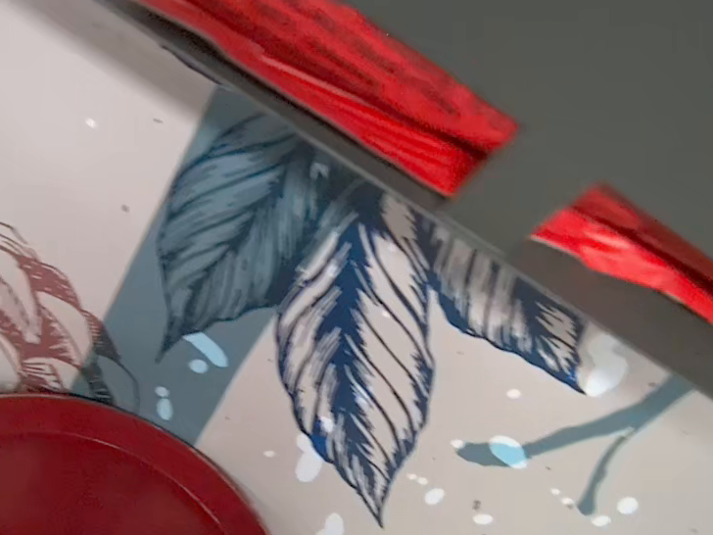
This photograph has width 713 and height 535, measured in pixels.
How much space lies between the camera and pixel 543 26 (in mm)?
95

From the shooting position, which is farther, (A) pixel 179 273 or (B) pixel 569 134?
(A) pixel 179 273

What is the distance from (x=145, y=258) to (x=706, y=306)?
279 millimetres

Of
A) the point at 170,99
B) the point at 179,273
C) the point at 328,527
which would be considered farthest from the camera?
the point at 328,527

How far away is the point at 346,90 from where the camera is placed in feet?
0.36

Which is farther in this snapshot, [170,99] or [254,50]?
[170,99]

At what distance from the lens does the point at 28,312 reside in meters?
0.37

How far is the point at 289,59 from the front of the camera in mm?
106

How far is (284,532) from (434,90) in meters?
0.40

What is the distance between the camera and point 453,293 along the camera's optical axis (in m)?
0.35

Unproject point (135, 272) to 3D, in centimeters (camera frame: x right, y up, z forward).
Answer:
(-12.4, -0.3, 35.5)

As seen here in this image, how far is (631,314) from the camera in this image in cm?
13.8

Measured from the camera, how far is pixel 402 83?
107mm

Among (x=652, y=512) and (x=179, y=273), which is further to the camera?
(x=652, y=512)

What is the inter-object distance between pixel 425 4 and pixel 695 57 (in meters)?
0.04

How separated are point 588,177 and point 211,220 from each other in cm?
25.3

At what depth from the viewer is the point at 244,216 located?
33.4 cm

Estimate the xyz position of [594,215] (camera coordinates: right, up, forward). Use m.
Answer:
(0.043, 0.009, 0.132)

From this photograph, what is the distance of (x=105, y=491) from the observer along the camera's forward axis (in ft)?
1.26

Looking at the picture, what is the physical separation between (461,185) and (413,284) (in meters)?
0.24

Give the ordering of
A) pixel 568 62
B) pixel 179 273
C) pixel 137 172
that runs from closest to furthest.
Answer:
pixel 568 62 → pixel 137 172 → pixel 179 273

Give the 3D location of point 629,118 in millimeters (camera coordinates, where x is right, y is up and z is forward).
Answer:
(38, 19, 102)

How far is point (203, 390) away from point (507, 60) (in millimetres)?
335
